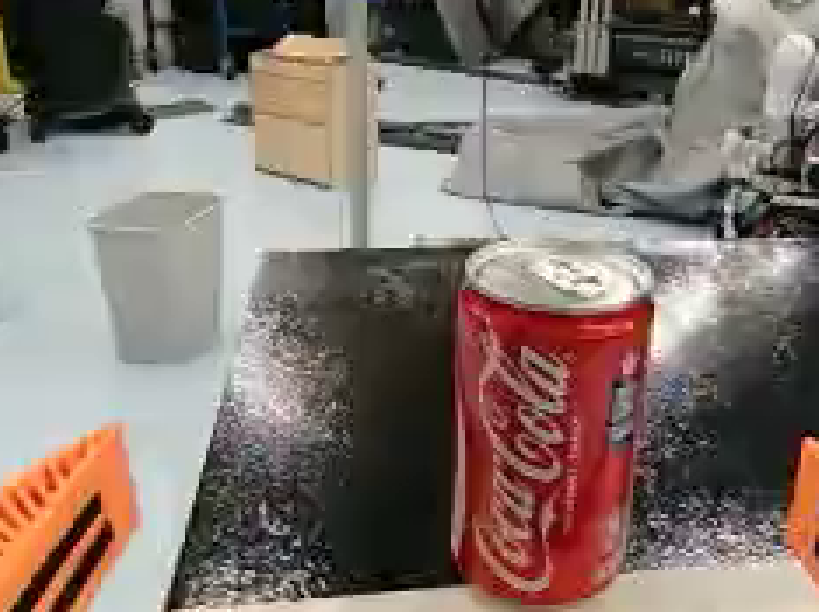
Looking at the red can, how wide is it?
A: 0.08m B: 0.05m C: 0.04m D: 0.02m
B
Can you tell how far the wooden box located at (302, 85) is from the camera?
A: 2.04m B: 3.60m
B
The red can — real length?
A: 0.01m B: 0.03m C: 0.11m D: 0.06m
C
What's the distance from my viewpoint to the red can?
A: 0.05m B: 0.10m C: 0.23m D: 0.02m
C
